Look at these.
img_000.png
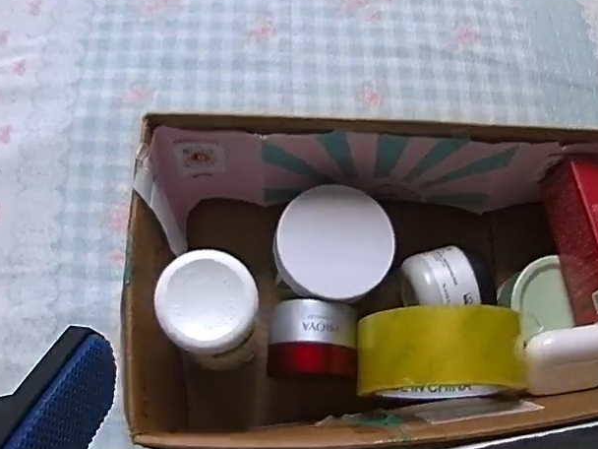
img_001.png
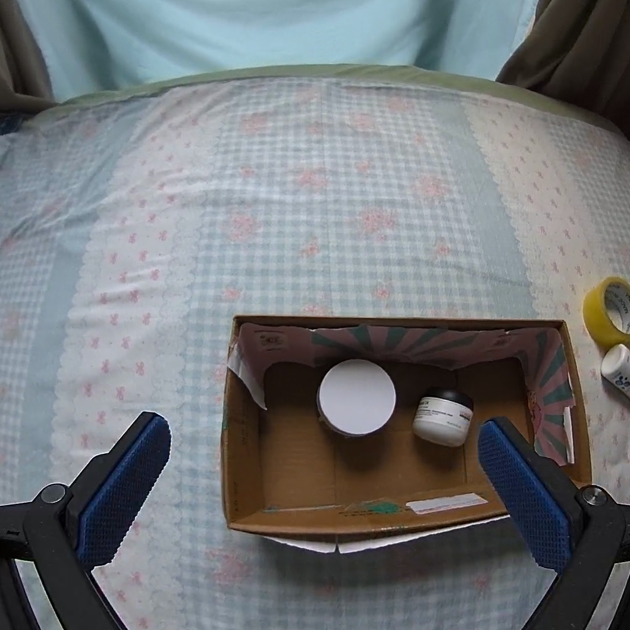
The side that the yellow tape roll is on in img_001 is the right.
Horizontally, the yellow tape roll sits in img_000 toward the right.
